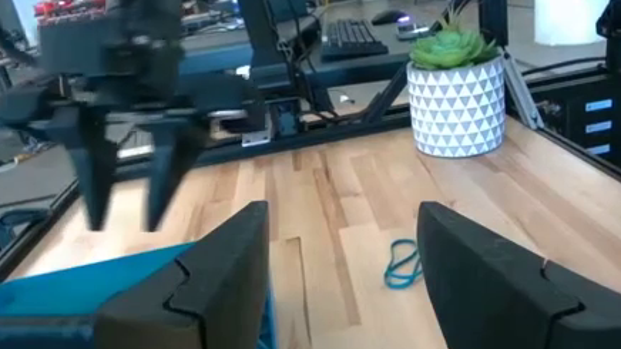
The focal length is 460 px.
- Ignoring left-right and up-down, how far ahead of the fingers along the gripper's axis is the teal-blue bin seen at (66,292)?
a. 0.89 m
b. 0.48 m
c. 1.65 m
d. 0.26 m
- d
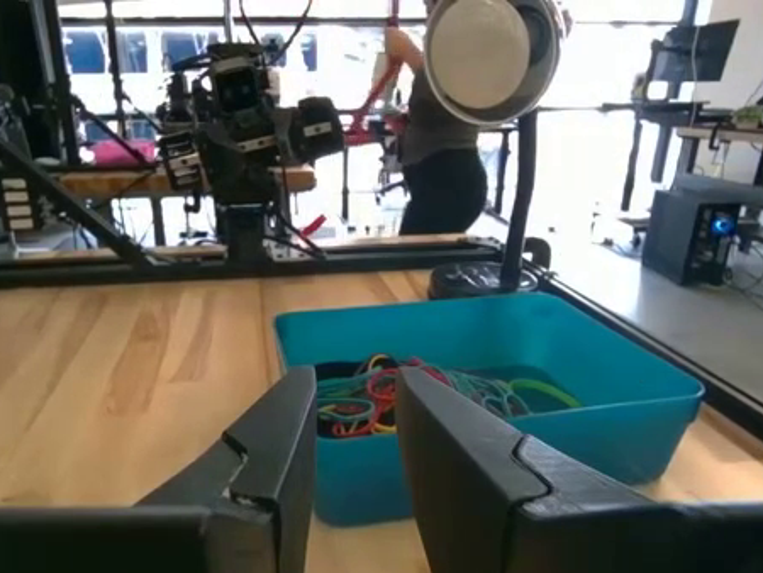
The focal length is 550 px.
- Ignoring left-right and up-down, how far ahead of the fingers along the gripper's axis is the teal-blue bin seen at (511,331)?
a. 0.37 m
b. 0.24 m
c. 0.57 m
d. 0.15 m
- a
